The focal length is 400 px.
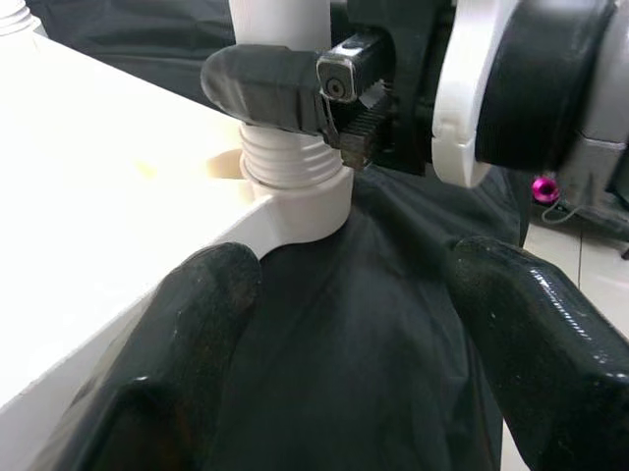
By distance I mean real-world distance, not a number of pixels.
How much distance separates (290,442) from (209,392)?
10.0 cm

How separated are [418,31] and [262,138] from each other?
0.082 meters

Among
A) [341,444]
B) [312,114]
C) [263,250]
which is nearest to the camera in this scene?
[312,114]

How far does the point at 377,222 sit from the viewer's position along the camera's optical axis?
0.222 m

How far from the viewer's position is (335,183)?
18.4 cm

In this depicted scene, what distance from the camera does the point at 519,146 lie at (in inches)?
3.72

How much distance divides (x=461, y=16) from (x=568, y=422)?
81 mm

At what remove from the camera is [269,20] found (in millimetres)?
131

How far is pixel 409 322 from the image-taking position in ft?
0.602

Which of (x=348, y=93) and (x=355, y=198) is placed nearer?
(x=348, y=93)

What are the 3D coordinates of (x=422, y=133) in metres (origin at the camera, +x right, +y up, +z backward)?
(0.027, 0.026, -0.104)

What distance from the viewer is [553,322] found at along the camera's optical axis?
2.46 inches

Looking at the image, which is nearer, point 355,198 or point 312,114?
point 312,114

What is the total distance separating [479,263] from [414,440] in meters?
0.098

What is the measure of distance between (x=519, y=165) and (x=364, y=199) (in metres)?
0.136

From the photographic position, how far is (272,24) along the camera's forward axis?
0.131 metres

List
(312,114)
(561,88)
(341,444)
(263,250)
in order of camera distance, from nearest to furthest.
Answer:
(561,88) < (312,114) < (341,444) < (263,250)

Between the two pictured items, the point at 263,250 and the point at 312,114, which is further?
the point at 263,250

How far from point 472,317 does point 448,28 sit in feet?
0.215

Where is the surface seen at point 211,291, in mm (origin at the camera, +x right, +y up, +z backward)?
(-19, -10, -72)

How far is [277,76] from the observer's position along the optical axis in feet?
0.389

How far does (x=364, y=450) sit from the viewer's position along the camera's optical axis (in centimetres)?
14.9

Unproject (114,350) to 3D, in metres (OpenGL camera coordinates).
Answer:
(-0.032, -0.018, -0.062)
